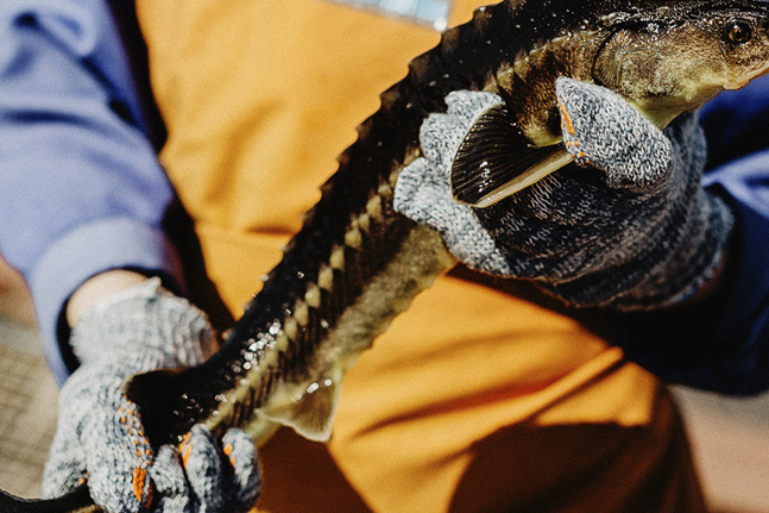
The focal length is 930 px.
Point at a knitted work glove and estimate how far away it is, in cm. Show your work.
Location: (582, 204)
Opposite edges: (399, 175), (730, 227)
Apparent size = √((730 - 399)² + (227 - 175)²) = 335 px
True size ≈ 15.1 cm
Depth = focal length × true size / apparent size = 930 × 15.1 / 335 = 41.9 cm
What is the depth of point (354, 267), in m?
0.448
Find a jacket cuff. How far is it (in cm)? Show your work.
Location: (87, 264)
Opposite edges: (38, 320), (151, 226)
Apparent size = √((151 - 38)² + (320 - 226)²) = 147 px
True size ≈ 8.2 cm
Depth = focal length × true size / apparent size = 930 × 8.2 / 147 = 51.9 cm
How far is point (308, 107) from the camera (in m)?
0.497
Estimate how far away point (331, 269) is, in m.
0.449
